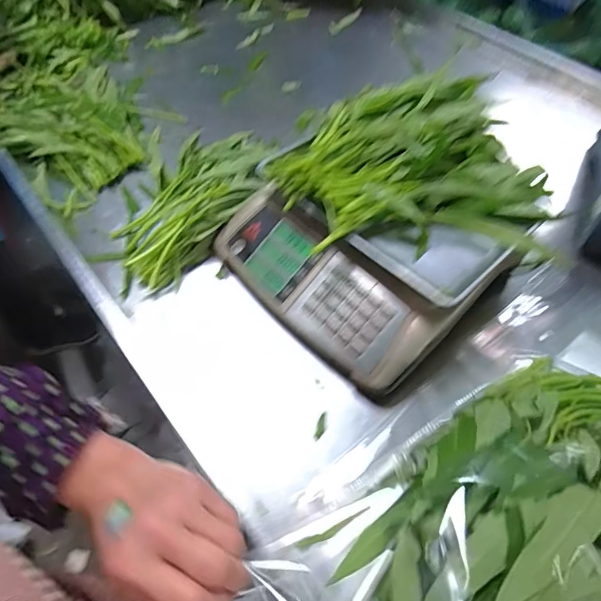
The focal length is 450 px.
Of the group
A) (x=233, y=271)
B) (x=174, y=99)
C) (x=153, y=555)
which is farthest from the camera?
(x=174, y=99)

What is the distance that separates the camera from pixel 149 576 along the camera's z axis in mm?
257

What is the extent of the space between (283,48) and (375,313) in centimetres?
84.8

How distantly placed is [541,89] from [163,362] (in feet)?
3.33

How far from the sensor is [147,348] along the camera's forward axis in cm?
60.4

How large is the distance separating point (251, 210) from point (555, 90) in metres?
0.81

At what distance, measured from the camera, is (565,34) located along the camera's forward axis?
5.467ft

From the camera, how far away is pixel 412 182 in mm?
587

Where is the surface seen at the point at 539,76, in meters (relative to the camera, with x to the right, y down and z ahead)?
(0.542, -0.509, 1.016)

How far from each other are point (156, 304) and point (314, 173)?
294mm

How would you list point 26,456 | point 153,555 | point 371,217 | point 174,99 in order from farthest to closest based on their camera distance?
1. point 174,99
2. point 371,217
3. point 26,456
4. point 153,555

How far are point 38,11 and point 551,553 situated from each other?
1407 mm

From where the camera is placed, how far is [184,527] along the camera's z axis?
27.3cm

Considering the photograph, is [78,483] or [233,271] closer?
[78,483]

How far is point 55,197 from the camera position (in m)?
0.73

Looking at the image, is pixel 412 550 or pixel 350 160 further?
pixel 350 160

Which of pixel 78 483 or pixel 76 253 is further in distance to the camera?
pixel 76 253

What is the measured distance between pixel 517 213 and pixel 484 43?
0.73 meters

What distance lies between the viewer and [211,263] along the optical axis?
0.68 metres

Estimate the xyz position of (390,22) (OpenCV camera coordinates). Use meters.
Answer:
(0.224, -0.692, 1.118)

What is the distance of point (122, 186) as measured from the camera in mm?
755

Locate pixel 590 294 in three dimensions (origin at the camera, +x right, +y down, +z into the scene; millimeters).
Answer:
(432, -9, 668)

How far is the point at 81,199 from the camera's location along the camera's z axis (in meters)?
0.74
